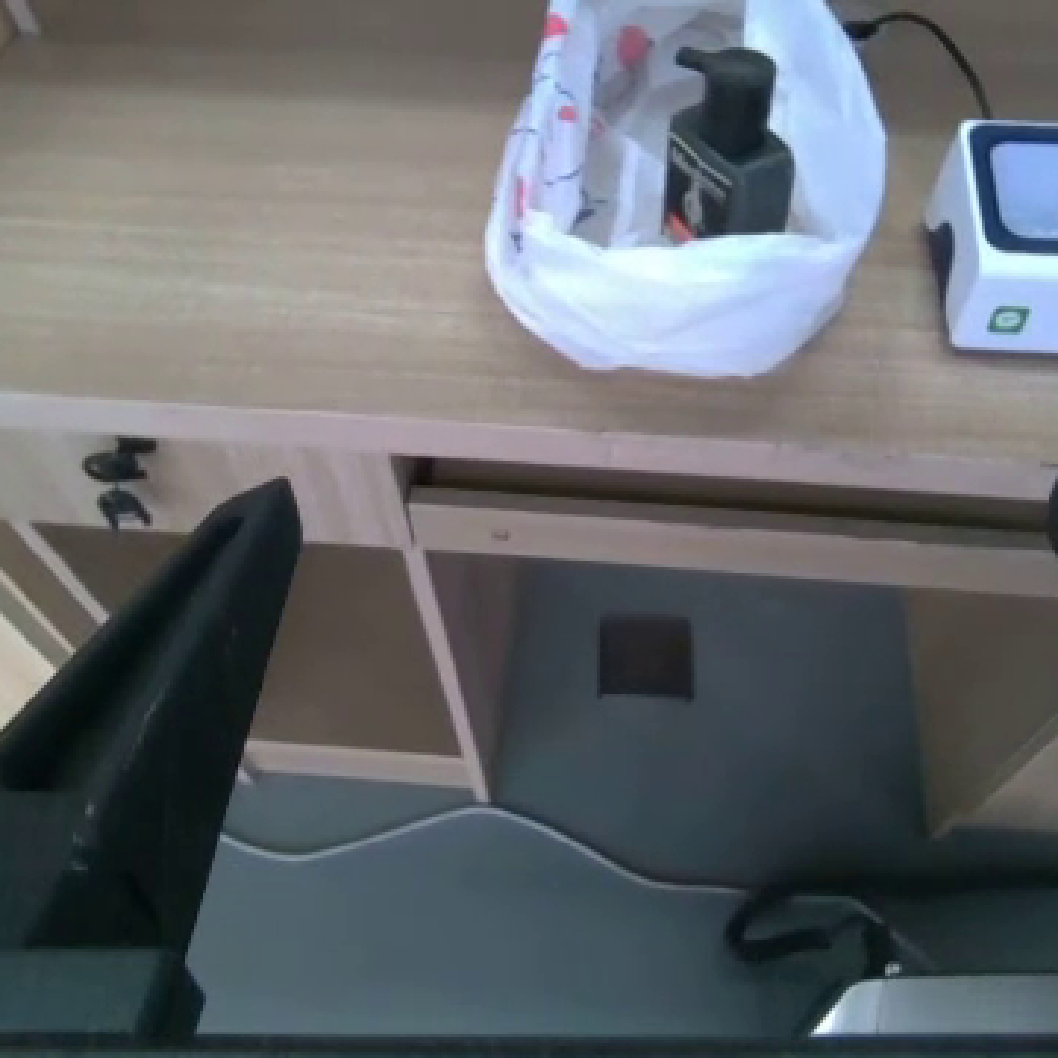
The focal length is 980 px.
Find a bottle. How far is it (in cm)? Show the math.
Position in the image: (733, 163)
Opposite edges: (668, 145), (783, 145)
Apparent span = 783 - 668 = 115 px
Real span ≈ 5.4 cm
Distance = focal length · real span / apparent span = 980 · 5.4 / 115 = 46.0 cm
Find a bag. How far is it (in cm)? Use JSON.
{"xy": [706, 307], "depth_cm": 42.5}
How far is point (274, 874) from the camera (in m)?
1.022
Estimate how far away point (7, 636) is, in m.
0.736
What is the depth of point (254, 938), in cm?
98.5
